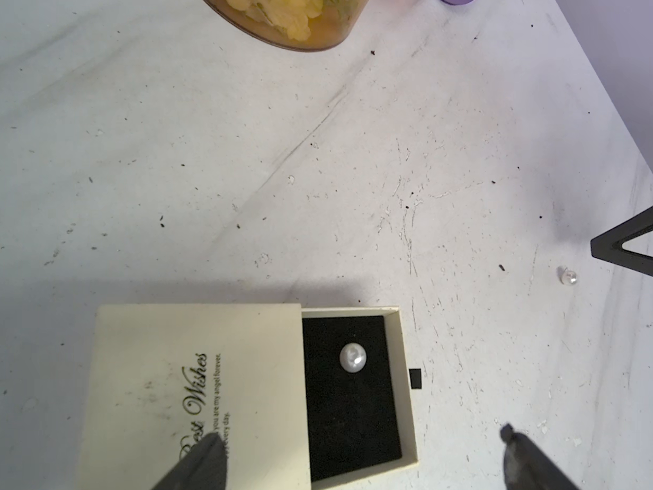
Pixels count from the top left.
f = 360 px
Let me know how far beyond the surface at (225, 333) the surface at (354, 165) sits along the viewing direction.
10.3 centimeters.
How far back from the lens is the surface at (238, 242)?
21.2 centimeters.
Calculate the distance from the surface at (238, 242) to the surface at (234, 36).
14.4 centimeters.
